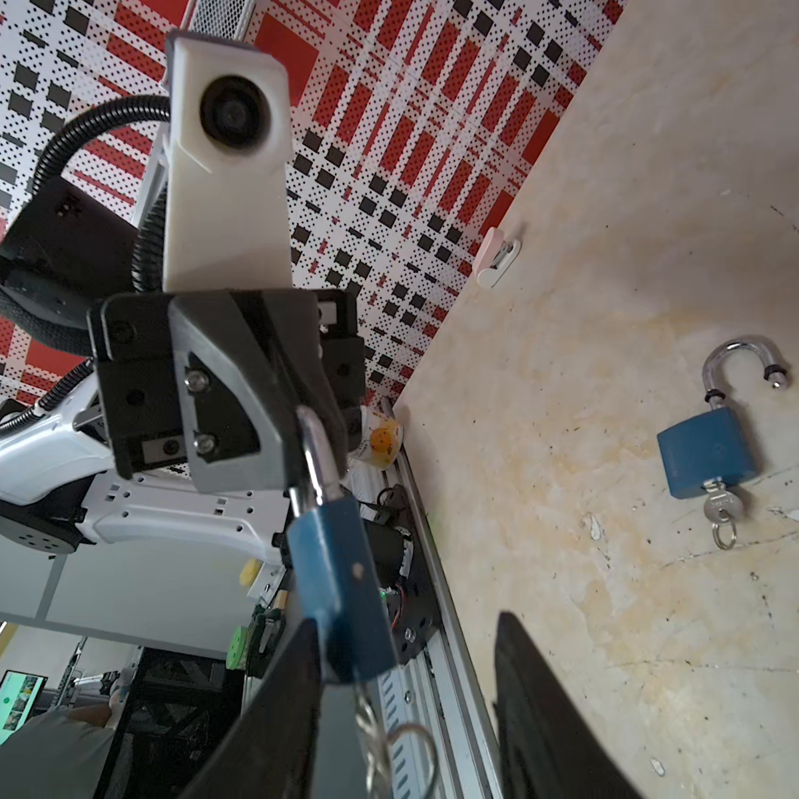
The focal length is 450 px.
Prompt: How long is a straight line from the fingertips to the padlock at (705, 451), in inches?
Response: ~9.5 in

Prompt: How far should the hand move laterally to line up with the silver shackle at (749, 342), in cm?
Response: 21.4 cm right

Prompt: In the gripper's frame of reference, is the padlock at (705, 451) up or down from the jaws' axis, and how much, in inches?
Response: 2.3 in down

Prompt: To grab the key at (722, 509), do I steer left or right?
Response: right

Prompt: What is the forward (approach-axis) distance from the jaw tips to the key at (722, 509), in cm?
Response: ~12.9 cm

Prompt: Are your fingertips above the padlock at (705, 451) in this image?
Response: nope

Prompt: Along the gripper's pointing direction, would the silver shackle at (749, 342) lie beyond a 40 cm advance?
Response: nope

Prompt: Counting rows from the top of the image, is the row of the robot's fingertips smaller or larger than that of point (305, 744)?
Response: smaller

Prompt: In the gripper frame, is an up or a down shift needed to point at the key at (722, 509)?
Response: down

